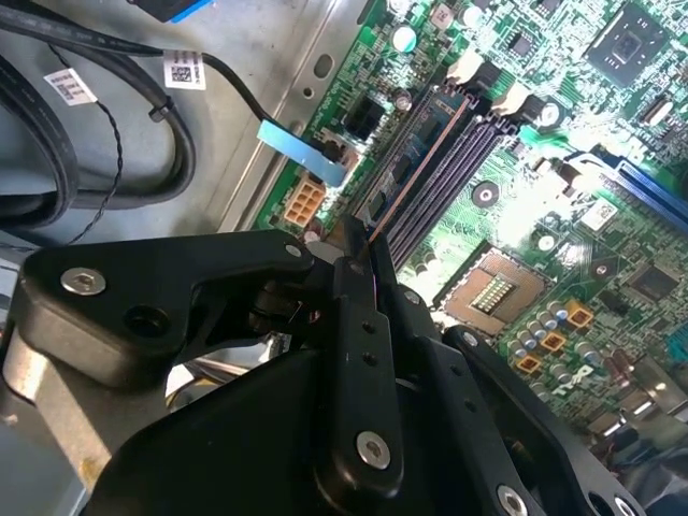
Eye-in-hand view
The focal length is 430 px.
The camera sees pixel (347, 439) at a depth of 6 centimetres.
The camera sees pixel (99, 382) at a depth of 7 centimetres.
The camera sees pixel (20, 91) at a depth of 14 centimetres.
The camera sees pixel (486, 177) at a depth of 18 centimetres.
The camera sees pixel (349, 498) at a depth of 6 centimetres.
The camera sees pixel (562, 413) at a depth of 26 centimetres.
